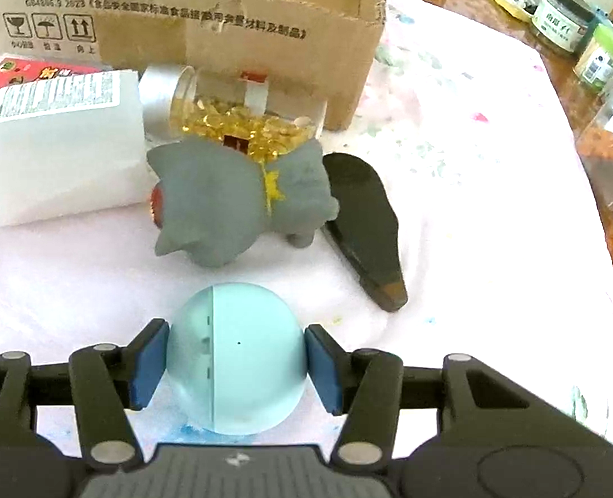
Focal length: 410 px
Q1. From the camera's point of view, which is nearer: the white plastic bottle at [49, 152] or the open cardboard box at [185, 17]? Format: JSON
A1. {"result": "white plastic bottle"}

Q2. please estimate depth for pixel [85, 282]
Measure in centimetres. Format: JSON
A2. {"result_cm": 16.5}

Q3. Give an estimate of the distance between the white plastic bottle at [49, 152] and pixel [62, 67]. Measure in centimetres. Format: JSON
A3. {"result_cm": 10.7}

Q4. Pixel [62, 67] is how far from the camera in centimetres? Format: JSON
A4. {"result_cm": 20.2}

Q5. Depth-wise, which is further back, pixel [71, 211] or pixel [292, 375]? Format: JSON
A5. {"result": "pixel [71, 211]"}

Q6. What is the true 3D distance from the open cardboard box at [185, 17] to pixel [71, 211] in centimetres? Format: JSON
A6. {"result_cm": 11.3}

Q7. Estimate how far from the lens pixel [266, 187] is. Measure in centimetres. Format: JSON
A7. {"result_cm": 16.7}

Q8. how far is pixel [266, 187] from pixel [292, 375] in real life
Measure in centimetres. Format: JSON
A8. {"result_cm": 7.6}

